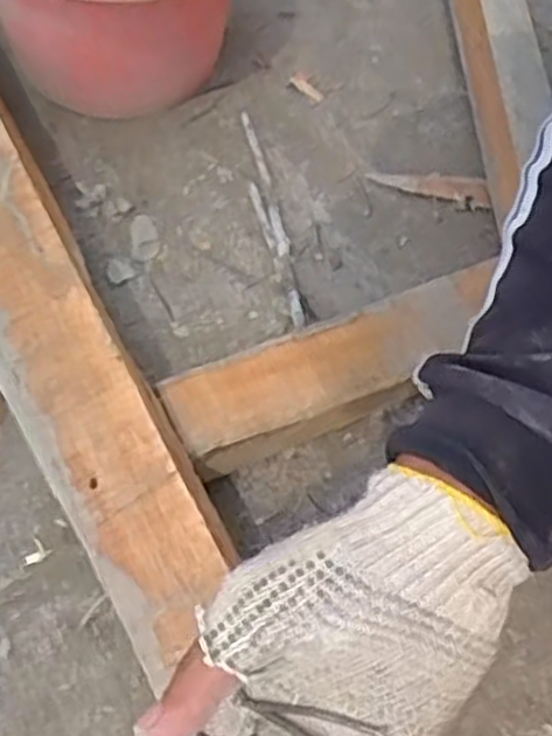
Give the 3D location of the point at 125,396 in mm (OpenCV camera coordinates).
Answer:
(-77, 15, 439)

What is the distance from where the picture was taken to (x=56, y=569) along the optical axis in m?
0.491

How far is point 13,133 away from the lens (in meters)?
0.524

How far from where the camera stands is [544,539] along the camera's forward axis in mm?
312

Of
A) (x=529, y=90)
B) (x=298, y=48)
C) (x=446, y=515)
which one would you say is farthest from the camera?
(x=298, y=48)

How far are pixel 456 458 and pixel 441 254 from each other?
312 mm

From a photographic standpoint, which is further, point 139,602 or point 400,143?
point 400,143

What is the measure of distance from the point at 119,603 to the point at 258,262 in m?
0.274

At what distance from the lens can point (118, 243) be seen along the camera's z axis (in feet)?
1.958

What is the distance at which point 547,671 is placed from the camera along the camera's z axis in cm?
47.0

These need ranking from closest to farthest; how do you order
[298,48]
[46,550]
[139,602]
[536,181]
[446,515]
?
1. [446,515]
2. [536,181]
3. [139,602]
4. [46,550]
5. [298,48]

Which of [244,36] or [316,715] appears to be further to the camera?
[244,36]

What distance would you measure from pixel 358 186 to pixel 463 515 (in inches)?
14.84

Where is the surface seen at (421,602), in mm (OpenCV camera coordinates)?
(52, 83, 299)

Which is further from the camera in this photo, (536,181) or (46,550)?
(46,550)

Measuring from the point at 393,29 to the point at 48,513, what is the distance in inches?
19.18

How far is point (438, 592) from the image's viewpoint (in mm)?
301

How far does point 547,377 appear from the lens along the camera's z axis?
316 millimetres

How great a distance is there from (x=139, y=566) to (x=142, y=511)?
1.05 inches

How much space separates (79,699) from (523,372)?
30.2 cm

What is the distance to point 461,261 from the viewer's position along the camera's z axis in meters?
0.594

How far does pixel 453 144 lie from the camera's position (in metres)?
0.653

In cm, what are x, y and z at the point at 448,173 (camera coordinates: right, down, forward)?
(13.1, -14.7, 63.6)
